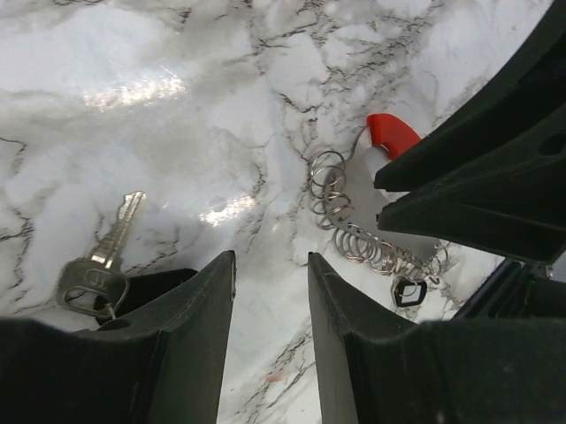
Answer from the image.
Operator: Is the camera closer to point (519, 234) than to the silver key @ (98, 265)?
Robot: no
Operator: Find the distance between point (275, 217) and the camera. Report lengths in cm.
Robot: The camera is 19.2 cm from point (275, 217).
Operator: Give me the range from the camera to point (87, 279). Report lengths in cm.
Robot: It's 13.5 cm away.
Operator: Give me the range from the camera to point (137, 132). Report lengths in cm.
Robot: About 14.2 cm.
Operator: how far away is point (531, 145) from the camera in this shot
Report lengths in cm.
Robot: Estimated at 12.9 cm.
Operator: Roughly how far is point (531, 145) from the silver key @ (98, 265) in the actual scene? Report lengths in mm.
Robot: ~174 mm
